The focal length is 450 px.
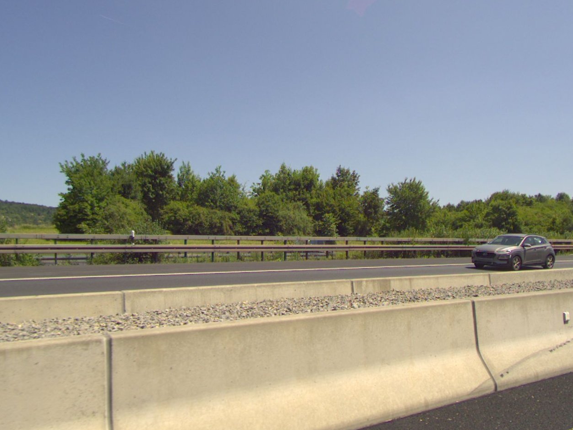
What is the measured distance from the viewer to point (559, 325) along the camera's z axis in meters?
5.45

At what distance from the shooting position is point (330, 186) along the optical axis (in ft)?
189

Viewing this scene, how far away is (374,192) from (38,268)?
46.5m

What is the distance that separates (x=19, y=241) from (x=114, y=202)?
25115 mm

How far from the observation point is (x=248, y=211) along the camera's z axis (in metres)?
45.7

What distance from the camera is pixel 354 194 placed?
187ft

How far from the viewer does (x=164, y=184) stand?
51541mm

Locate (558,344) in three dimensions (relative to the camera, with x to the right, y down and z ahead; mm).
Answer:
(3051, 1400, 5307)

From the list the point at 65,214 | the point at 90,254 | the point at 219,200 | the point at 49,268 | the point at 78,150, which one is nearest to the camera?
the point at 49,268

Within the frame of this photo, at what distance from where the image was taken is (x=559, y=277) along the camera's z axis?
404 inches

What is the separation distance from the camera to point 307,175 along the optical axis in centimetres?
5396

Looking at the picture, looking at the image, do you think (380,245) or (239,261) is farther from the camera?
(380,245)

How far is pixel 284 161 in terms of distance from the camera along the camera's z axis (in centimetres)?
5419

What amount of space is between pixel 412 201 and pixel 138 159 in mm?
33750

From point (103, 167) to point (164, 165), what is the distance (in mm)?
10675

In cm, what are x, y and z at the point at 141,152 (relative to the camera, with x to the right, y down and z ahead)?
(-1732, -719, 5282)

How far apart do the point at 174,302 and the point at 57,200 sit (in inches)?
1529

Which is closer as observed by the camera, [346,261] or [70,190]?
[346,261]

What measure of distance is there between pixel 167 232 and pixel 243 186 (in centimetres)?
3269

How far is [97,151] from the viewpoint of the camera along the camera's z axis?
41.4 meters

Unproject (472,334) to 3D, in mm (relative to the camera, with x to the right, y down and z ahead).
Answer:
(1813, 1121, 4535)

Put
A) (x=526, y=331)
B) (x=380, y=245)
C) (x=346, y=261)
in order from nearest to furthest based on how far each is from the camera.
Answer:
(x=526, y=331) → (x=346, y=261) → (x=380, y=245)

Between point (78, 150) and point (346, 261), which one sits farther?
point (78, 150)
